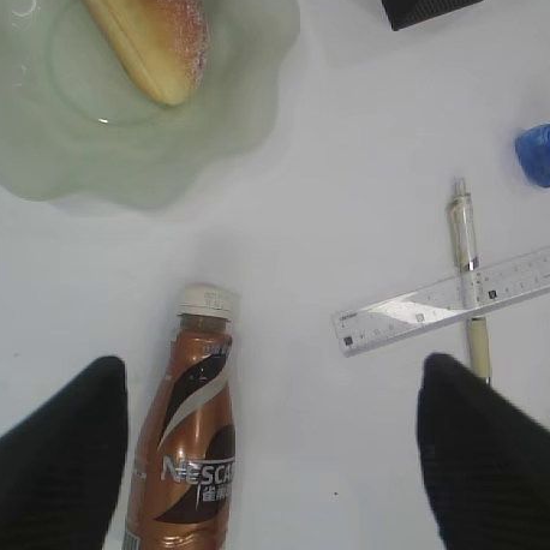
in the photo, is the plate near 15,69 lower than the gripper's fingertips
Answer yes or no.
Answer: no
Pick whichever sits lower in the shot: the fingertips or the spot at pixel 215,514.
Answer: the spot at pixel 215,514
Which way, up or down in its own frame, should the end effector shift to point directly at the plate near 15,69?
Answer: up
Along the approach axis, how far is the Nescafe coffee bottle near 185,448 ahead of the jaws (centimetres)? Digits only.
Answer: 16.2
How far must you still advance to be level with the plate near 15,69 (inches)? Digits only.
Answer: 11.2
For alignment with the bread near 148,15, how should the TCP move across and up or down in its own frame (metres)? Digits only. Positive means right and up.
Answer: -0.069, 0.072
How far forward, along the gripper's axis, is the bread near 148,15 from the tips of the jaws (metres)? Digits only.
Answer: 0.257
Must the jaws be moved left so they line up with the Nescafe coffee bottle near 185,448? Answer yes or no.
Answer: yes
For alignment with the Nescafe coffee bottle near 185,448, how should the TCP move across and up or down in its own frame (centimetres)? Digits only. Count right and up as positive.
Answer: -4.6, -15.0
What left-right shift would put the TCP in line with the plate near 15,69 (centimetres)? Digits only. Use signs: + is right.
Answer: -16.0
